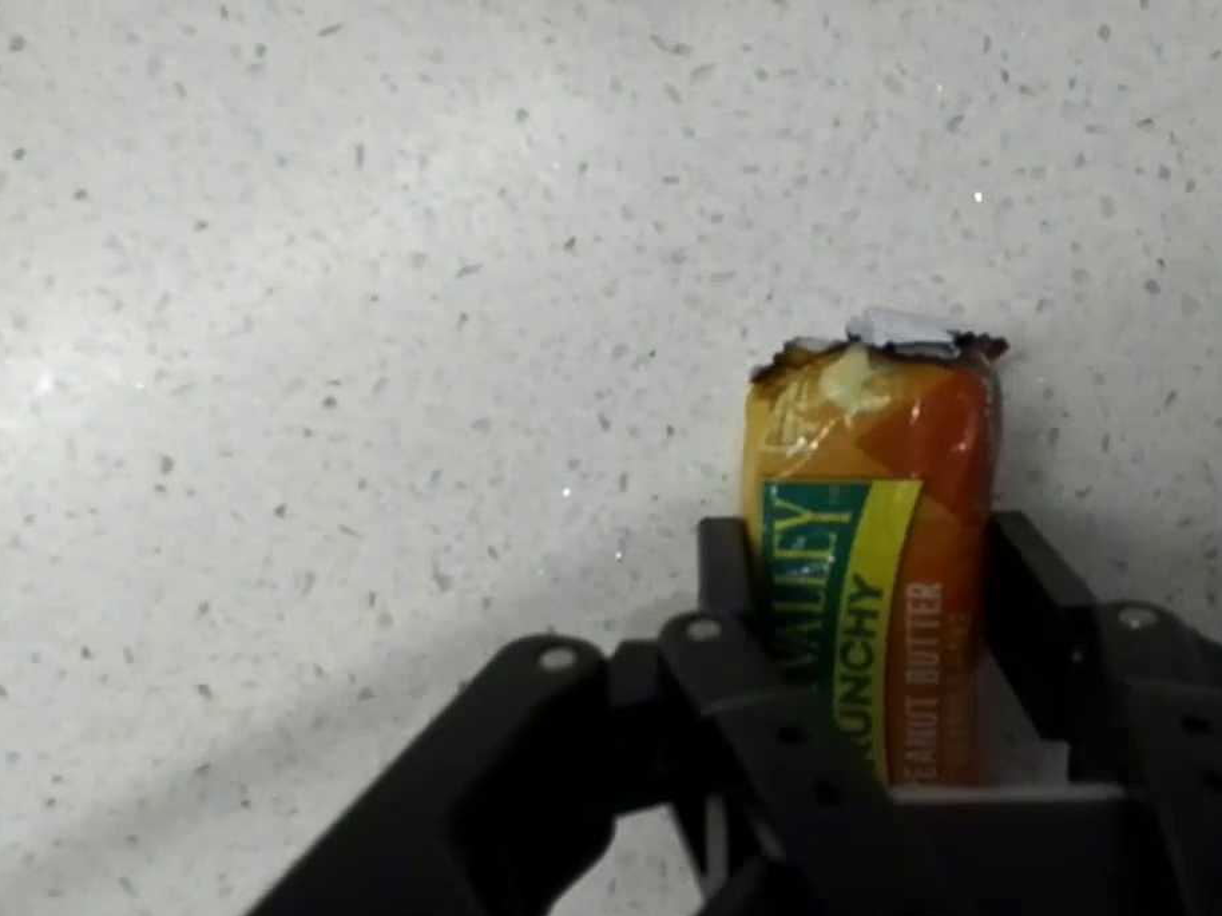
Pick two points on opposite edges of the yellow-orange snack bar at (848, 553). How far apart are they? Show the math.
Real size ~ 3.7 cm
Edge pixels: (750, 547), (983, 562)
Size in pixels = sqrt((983 - 750)**2 + (562 - 547)**2) = 233 px
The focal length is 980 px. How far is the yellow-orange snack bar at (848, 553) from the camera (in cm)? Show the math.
Distance = focal length * real size / size in pixels = 980 * 3.7 / 233 = 15.6 cm
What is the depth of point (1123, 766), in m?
0.103
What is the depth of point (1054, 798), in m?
0.098
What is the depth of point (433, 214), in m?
0.174
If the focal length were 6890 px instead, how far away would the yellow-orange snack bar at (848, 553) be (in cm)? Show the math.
Distance = focal length * real size / size in pixels = 6890 * 3.7 / 233 = 109.4 cm
